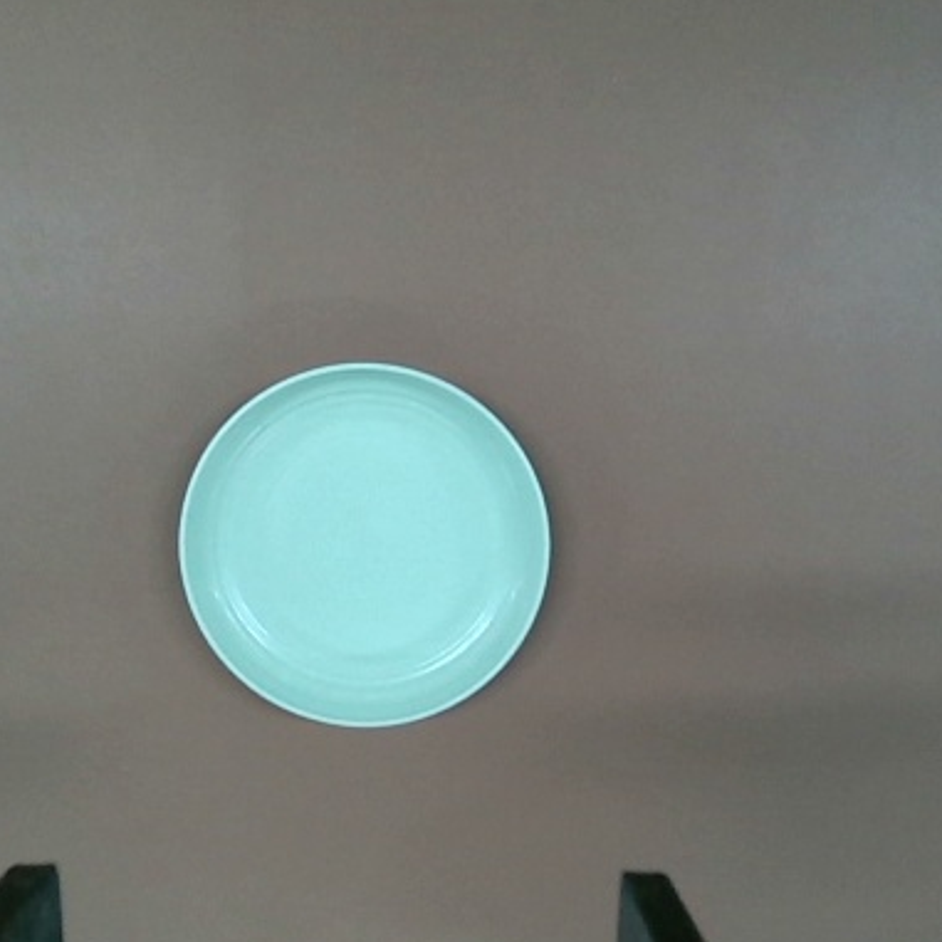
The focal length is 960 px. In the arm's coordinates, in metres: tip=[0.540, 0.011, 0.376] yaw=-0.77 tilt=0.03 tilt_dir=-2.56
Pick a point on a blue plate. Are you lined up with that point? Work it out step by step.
Blue plate: at (364, 517)
Spot straight below the gripper: (389, 555)
Error right in the image: about -0.013 m
Error up in the image: about 0.021 m
Image right, in the arm's axes = (cos(yaw), sin(yaw)) = (cos(-0.77), sin(-0.77)) = (0.718, -0.696)
Image up, in the arm's axes = (-sin(yaw), cos(yaw)) = (0.696, 0.718)
Move = error right * image right + error up * image up = -0.013 * (0.718, -0.696) + 0.021 * (0.696, 0.718) = (0.005, 0.024) m
Goal = tip + move = (0.540, 0.011) + (0.005, 0.024) = (0.545, 0.035) m
Distance to move = sqrt(0.005^2 + 0.024^2) = 0.025 m
Lined up (within 0.02 m)? 0.025 >= 0.02, so no
